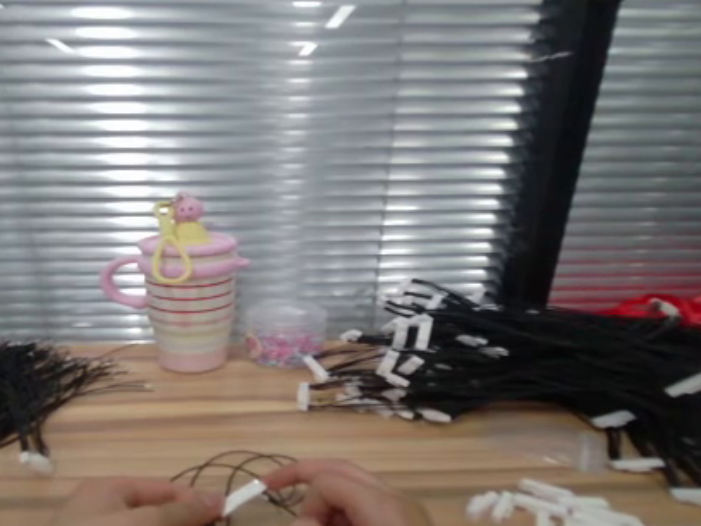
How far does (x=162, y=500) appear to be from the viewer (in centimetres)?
27.7

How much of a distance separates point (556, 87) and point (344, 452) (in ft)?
1.655

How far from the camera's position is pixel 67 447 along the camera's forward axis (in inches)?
14.39

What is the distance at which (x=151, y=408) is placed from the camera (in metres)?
0.432

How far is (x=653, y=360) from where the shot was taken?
463 millimetres

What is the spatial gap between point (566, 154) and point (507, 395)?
0.330 m

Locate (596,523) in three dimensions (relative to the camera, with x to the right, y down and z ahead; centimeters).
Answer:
(13.7, 20.2, 34.7)

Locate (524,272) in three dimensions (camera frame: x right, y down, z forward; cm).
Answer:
(18.1, 1.5, 64.8)

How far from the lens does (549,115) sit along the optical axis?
23.94 inches

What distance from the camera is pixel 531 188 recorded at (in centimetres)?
63.3

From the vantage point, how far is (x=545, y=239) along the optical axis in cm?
62.6

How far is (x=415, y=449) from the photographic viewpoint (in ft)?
1.371

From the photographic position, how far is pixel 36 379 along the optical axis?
17.75 inches

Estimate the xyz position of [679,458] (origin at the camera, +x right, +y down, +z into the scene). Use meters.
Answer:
(0.214, 0.177, 0.417)

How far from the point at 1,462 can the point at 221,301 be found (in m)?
0.241
